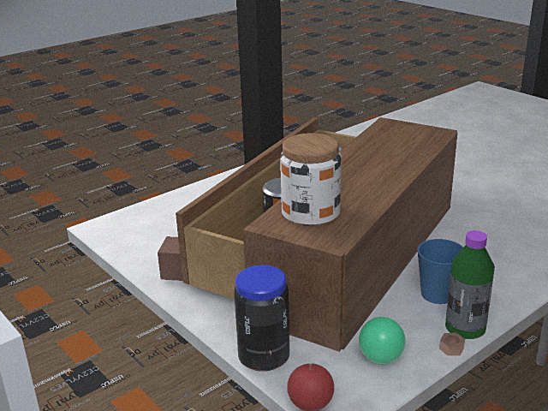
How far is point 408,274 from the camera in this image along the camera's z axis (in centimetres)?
122.1

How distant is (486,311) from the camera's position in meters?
1.05

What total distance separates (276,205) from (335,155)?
146 millimetres

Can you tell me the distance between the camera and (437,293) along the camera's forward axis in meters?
1.13

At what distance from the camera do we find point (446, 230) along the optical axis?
4.429 ft

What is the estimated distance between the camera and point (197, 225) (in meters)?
1.16

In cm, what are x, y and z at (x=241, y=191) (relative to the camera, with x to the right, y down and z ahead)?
(-5.8, -2.5, 125.4)

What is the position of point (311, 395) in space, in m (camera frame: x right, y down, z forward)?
(0.048, 0.244, 0.908)

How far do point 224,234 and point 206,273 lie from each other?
105mm

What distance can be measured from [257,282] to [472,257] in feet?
1.02

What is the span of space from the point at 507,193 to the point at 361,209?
53.3cm

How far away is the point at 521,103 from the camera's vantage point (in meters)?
1.96

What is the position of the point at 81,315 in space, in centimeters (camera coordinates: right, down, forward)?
(-63.4, 36.3, 234.7)

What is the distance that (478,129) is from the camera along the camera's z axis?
1.80 meters

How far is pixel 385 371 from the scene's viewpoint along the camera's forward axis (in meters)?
1.00

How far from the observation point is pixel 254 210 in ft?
4.31

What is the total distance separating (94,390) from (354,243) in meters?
1.30

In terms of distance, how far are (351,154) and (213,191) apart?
26.3 centimetres

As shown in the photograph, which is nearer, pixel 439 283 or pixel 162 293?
pixel 439 283
